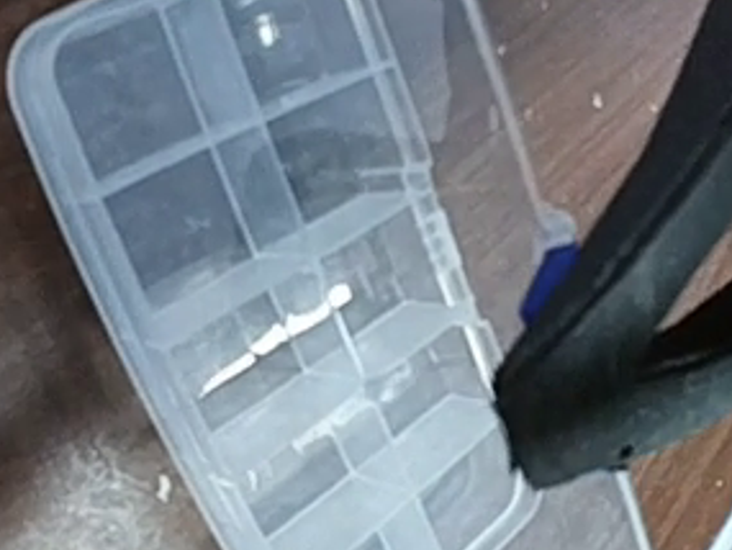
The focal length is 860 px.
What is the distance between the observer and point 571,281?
0.285ft

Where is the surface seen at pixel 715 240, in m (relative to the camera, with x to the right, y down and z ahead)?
(0.039, -0.003, 0.091)

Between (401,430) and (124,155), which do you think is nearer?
(124,155)

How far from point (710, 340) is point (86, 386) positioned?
0.099 meters

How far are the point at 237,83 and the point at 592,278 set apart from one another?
0.086 metres

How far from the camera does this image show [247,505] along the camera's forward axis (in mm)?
158

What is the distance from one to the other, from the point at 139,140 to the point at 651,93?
6.29 inches

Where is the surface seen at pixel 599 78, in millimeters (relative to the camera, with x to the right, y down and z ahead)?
(64, -53, 225)

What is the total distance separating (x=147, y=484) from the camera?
0.486 feet

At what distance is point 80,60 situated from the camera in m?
0.133

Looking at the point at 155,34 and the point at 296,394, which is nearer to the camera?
the point at 155,34

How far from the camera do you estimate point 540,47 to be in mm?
209

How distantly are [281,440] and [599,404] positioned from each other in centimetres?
8.5

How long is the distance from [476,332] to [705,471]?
12.6cm

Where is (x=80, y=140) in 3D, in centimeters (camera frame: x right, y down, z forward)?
(-4.7, -2.1, 13.6)

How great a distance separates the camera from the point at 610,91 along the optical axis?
0.746 ft

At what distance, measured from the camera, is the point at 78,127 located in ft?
0.443

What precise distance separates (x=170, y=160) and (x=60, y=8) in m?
0.032

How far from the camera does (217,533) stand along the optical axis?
0.502 feet

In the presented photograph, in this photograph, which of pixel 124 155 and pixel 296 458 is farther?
pixel 296 458

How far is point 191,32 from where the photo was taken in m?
0.143
